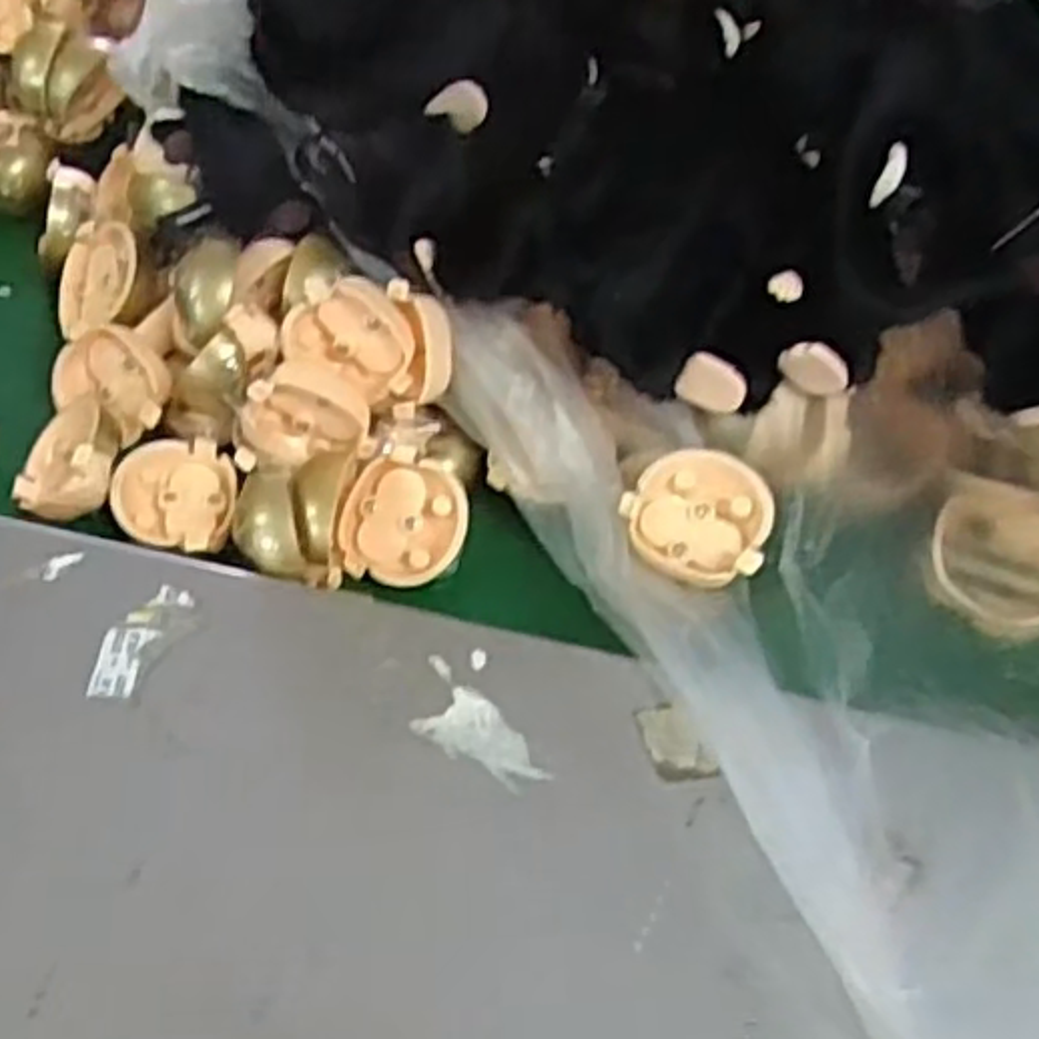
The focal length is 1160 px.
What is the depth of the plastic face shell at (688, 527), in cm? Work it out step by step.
Opposite edges: (621, 515), (776, 515)
Actual size ≈ 5.6 cm
Apparent size = 776 − 621 = 155 px
Depth = focal length × actual size / apparent size = 1160 × 5.6 / 155 = 41.9 cm
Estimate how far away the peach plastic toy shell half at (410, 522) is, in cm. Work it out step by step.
Opposite edges: (337, 522), (468, 521)
Actual size ≈ 5.1 cm
Apparent size = √((468 − 337)² + (522 − 521)²) = 131 px
Depth = focal length × actual size / apparent size = 1160 × 5.1 / 131 = 45.2 cm
